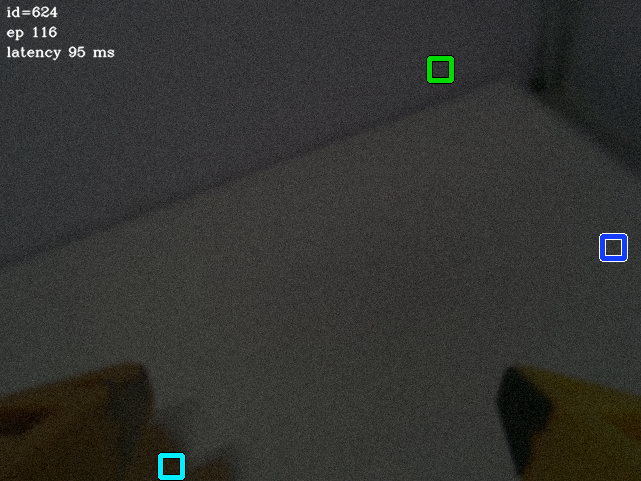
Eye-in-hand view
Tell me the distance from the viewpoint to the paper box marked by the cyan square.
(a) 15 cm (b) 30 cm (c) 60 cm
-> (b) 30 cm
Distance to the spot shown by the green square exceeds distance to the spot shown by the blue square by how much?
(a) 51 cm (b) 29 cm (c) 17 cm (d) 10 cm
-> (c) 17 cm
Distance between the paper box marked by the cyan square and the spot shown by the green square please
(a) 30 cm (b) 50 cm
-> (b) 50 cm
